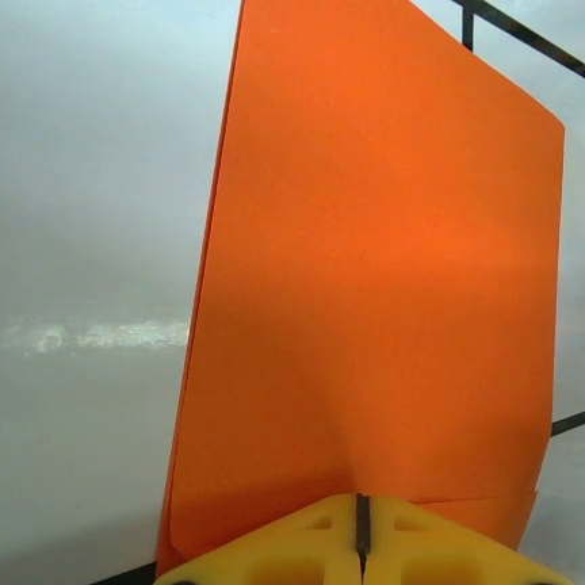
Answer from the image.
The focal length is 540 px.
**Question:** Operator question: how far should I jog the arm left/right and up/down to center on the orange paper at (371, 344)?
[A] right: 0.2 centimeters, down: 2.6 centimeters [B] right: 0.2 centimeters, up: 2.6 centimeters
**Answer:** [B]

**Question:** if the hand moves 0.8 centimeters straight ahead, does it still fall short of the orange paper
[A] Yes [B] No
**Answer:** [A]

